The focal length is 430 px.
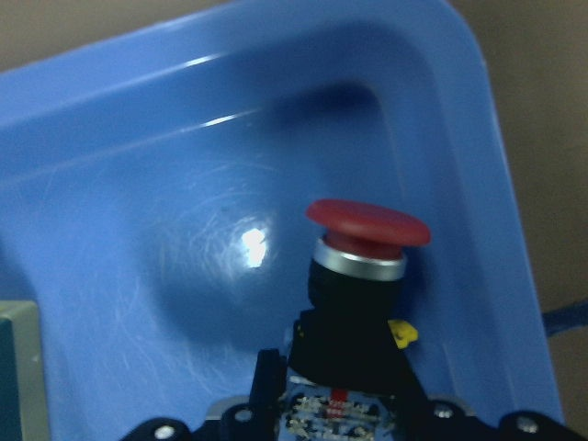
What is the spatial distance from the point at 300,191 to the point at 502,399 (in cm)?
9.5

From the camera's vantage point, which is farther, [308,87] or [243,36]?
[308,87]

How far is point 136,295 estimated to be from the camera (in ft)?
0.506

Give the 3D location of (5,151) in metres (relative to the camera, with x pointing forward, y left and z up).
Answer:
(0.133, 0.091, 0.022)

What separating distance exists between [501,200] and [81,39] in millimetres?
144

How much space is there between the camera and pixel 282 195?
0.150 m

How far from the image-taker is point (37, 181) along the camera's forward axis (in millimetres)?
148

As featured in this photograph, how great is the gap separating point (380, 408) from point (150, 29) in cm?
12.7

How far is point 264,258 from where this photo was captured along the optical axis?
0.502 ft

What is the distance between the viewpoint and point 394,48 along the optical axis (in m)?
0.123

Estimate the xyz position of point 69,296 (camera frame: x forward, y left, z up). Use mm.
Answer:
(154, 82, -27)

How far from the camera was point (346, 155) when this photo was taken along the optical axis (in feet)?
0.484

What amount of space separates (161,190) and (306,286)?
0.062 meters

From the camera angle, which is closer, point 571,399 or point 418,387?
point 418,387

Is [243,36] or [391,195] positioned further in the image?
[391,195]

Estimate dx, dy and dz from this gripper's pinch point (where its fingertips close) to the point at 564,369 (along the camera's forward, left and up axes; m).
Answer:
(0.003, -0.090, 0.001)

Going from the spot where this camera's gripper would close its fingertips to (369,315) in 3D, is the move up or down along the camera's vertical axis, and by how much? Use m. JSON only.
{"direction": "up", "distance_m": 0.029}

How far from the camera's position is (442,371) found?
0.516ft

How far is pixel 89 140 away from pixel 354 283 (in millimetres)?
97

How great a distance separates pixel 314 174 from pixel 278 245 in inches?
1.12

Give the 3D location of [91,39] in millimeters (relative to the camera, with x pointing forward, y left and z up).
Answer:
(143, 69, 62)

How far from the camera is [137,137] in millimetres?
144

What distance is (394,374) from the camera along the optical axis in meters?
0.132

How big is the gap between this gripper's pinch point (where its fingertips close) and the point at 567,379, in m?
0.092

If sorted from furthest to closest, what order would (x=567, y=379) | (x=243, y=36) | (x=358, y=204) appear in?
(x=567, y=379), (x=358, y=204), (x=243, y=36)

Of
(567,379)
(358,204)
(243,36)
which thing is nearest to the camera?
(243,36)

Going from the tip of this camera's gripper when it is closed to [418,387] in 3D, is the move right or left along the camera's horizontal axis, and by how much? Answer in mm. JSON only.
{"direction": "right", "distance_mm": 24}
